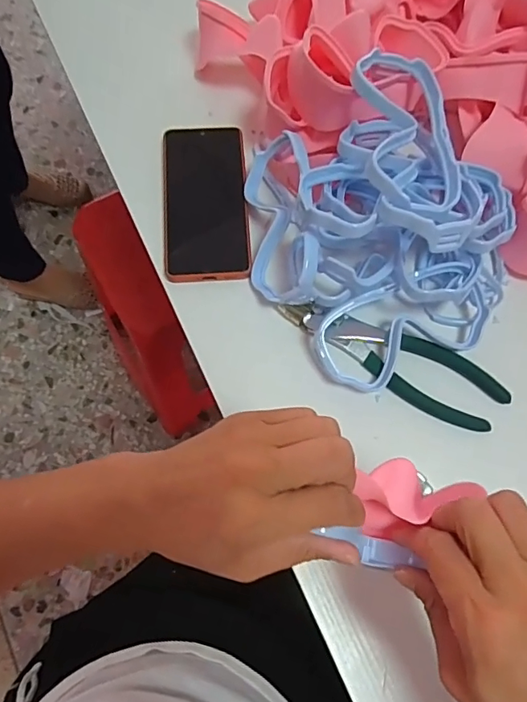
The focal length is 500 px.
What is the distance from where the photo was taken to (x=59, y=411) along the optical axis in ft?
3.96

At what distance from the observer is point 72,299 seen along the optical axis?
1.27 m

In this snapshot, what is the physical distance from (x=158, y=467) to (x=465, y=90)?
426 millimetres

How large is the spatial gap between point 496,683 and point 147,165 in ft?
1.58

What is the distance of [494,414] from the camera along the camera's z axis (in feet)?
1.57

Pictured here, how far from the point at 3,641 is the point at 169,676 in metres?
0.87

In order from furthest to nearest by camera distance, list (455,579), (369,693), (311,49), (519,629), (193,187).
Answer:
(193,187), (311,49), (369,693), (455,579), (519,629)

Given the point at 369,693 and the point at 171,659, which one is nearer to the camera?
the point at 369,693

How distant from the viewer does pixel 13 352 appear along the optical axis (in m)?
1.25

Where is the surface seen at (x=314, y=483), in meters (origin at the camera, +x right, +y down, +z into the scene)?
(0.023, 0.059, 0.223)

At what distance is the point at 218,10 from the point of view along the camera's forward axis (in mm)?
499

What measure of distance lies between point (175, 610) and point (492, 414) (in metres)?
0.39

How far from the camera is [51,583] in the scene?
108.2 cm

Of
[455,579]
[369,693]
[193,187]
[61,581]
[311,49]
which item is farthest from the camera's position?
[61,581]

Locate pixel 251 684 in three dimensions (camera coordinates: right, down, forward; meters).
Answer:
(-0.010, 0.279, 0.418)

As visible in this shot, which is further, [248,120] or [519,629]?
[248,120]

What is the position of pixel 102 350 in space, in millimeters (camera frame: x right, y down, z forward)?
(-405, -1, 1257)

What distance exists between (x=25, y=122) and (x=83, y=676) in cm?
153.0

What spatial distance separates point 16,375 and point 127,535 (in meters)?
1.13

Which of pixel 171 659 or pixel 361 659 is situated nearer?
pixel 361 659

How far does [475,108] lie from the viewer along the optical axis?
0.47 m

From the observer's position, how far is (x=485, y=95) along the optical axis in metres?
0.45

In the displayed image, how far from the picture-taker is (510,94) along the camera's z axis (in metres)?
0.45
